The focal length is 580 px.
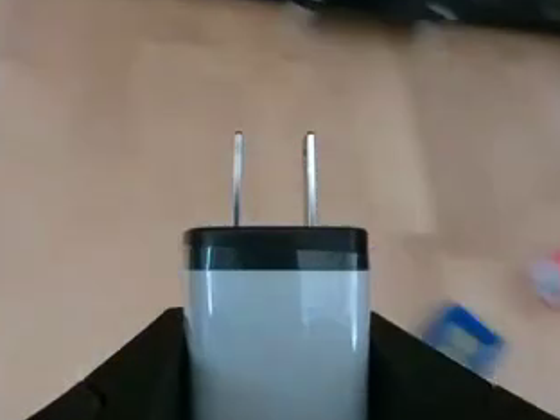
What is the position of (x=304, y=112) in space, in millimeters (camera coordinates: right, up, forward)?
(15, 66, 400)

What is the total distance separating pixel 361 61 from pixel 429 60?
5.8cm

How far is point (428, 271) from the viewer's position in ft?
1.197

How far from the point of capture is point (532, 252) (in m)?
0.397

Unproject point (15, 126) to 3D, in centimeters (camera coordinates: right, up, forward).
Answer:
(-15.6, 5.0, 32.9)

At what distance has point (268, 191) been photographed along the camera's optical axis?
0.360m

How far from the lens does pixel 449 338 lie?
33.0cm

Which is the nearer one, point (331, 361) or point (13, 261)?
point (331, 361)

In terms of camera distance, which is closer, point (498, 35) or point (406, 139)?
point (406, 139)

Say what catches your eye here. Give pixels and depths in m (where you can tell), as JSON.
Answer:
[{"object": "prongs", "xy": [311, 183]}, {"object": "white-grey wall charger", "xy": [273, 327], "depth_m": 0.088}]

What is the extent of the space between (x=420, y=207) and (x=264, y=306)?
0.314 m

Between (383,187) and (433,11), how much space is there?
15.6 cm

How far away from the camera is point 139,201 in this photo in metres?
0.330

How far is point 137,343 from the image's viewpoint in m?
0.086

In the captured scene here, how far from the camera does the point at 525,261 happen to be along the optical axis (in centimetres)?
39.2

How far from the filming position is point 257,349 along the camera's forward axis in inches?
3.46

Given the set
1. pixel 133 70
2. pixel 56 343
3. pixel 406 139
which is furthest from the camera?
pixel 406 139

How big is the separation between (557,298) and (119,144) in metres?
0.280
